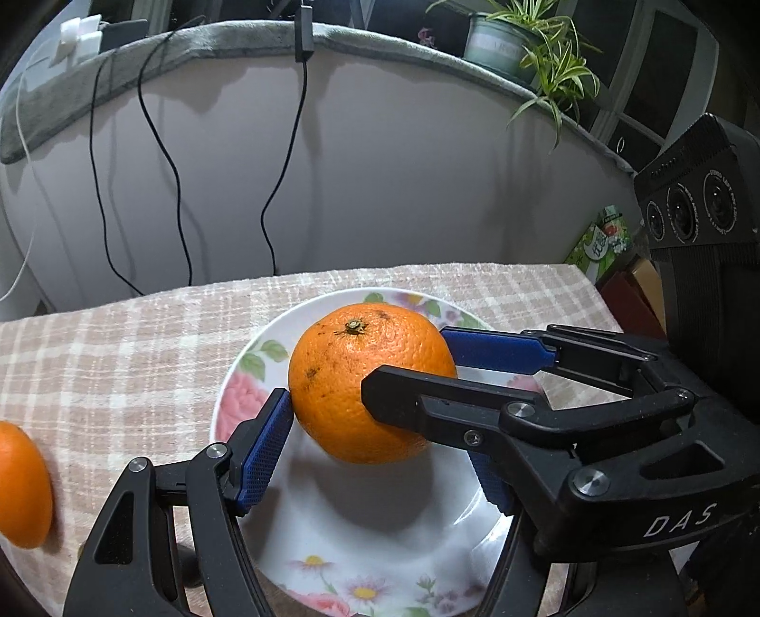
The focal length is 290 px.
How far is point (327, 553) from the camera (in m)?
0.093
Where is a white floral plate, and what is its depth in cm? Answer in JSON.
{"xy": [407, 538], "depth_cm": 11.3}
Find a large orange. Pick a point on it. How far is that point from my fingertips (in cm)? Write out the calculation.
Where the fingertips would meet: pixel (373, 391), depth ≈ 13.1 cm
Large orange: pixel (357, 339), depth ≈ 10.8 cm
Forward = object depth - fingertip depth = 10.8 - 13.1 = -2.3 cm
Right of the fingertips ≈ -0.6 cm
Down from the fingertips ≈ -2.6 cm
Distance = √(forward² + right² + down²) = √((-2.3)² + (-0.6)² + (-2.6)²) = 3.5 cm
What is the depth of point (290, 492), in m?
0.112
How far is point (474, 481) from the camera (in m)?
0.139
